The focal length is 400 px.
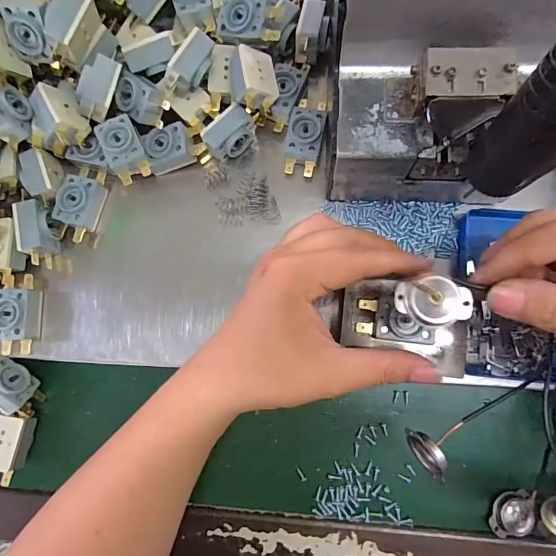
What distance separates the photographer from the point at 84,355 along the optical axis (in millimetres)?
293

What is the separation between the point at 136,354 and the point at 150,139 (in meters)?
0.158

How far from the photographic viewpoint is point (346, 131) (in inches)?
8.77

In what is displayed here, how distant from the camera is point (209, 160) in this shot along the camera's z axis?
30.8 centimetres

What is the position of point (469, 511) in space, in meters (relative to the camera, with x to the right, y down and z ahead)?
(0.135, 0.164, 0.280)

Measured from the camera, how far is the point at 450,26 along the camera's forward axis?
205mm

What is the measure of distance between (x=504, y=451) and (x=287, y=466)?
0.157m

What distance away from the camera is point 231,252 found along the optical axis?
29.6 cm

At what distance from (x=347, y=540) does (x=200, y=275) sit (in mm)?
217

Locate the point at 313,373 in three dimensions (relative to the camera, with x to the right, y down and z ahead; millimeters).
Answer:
(19, 52, 216)

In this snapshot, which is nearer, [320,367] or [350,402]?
[320,367]

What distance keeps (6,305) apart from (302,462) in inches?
9.51

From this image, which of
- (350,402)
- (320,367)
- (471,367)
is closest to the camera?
(320,367)

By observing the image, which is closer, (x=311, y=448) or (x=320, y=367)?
(x=320, y=367)

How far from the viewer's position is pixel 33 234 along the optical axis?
0.932 ft

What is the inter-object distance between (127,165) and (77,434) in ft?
0.691

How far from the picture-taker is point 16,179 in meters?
0.300

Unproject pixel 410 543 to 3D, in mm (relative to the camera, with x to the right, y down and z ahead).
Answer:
(94, 188, 282)

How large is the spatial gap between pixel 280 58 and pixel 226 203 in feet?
0.414

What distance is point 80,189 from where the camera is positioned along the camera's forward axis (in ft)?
0.961

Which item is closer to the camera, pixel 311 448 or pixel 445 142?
pixel 445 142

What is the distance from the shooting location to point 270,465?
297 mm

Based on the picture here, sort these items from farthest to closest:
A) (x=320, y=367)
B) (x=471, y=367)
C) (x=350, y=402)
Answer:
(x=350, y=402) > (x=471, y=367) > (x=320, y=367)
